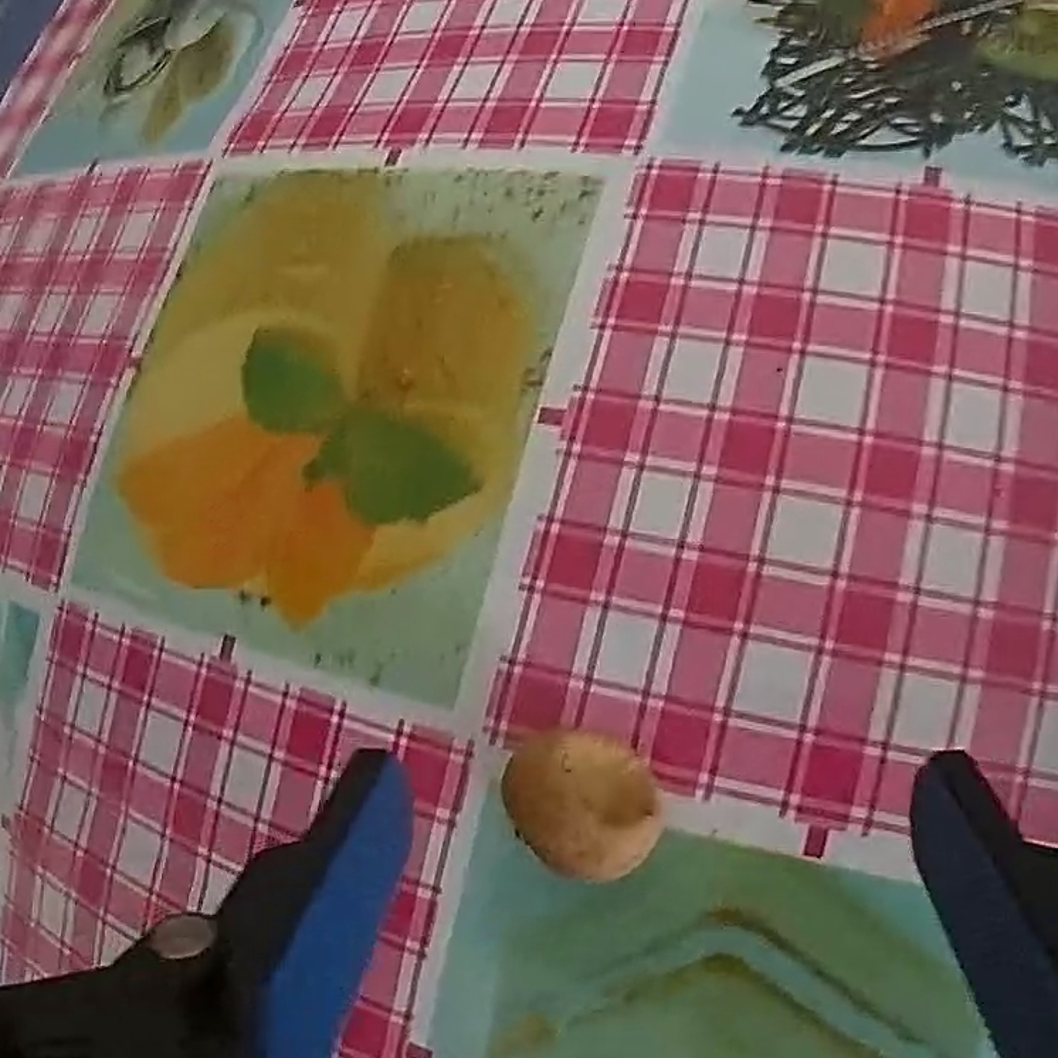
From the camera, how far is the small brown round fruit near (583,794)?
about 0.122 m
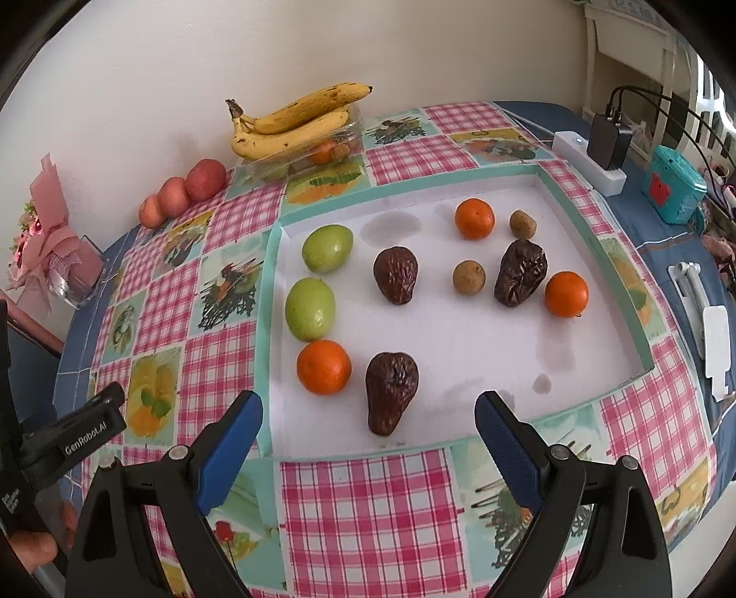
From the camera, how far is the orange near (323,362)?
about 0.178 m
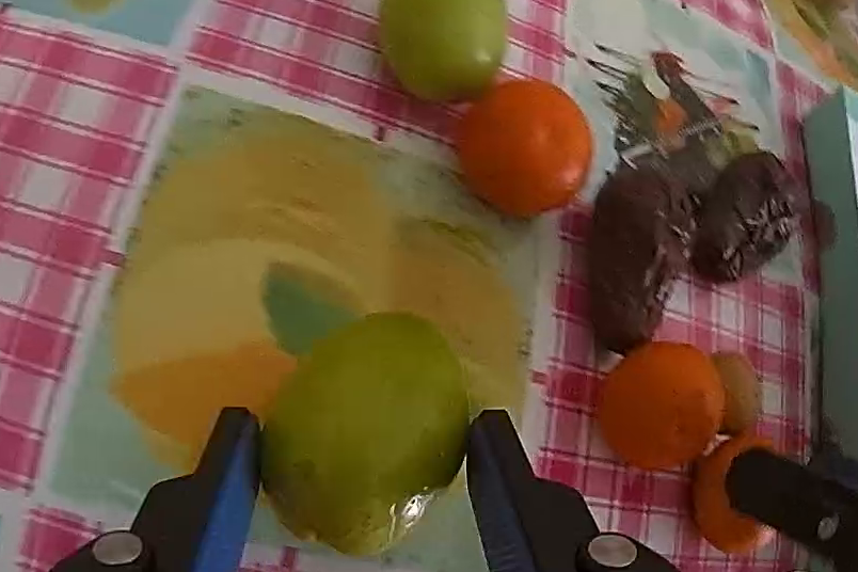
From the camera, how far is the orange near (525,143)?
about 0.163 m
